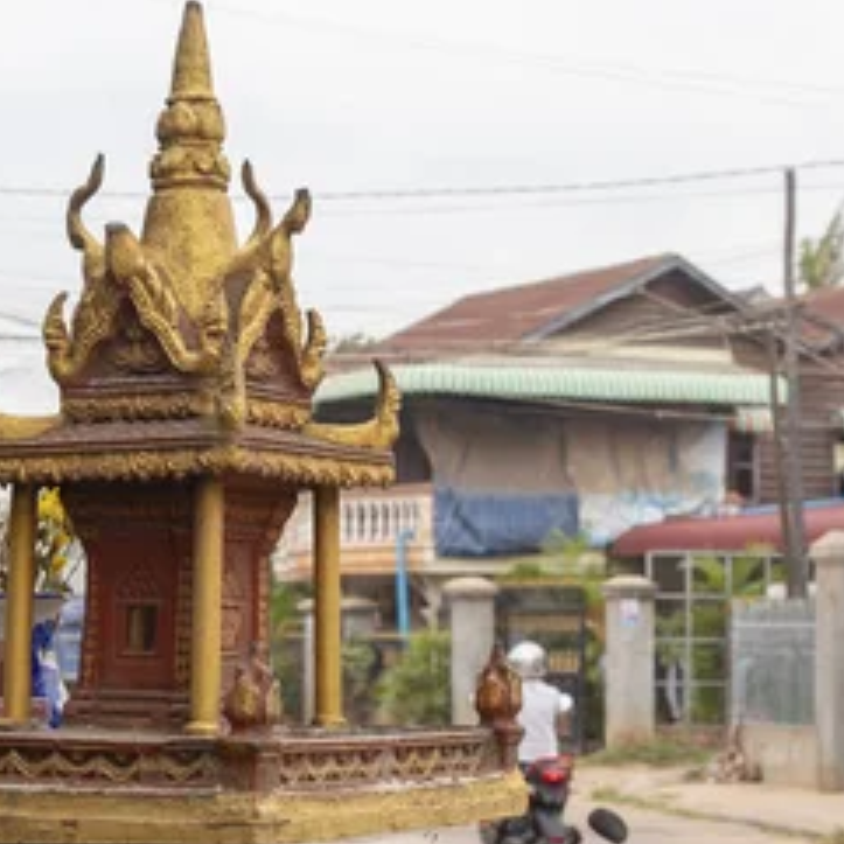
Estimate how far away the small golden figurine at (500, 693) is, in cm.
537.1
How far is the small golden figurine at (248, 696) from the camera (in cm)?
448.0
